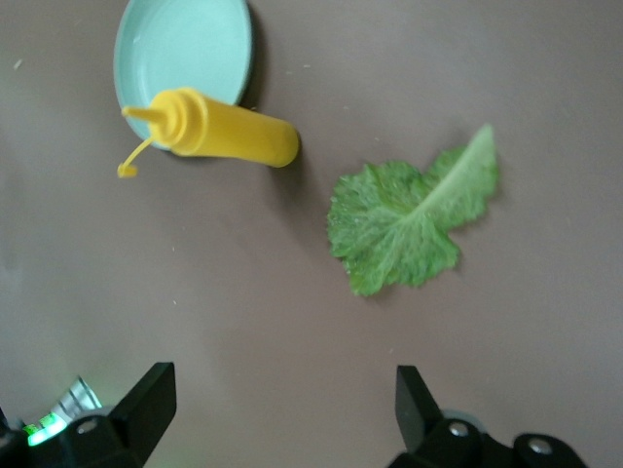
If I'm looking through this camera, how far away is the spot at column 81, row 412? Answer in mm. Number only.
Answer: 577
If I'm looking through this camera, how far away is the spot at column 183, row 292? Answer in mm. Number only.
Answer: 464
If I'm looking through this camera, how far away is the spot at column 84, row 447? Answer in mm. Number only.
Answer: 97
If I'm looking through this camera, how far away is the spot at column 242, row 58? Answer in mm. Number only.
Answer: 386
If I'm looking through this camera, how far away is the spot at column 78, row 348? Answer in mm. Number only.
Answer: 575
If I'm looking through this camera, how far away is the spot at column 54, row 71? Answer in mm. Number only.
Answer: 548
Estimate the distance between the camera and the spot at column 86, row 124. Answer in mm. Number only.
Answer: 525
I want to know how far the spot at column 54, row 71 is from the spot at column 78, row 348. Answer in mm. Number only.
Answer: 415
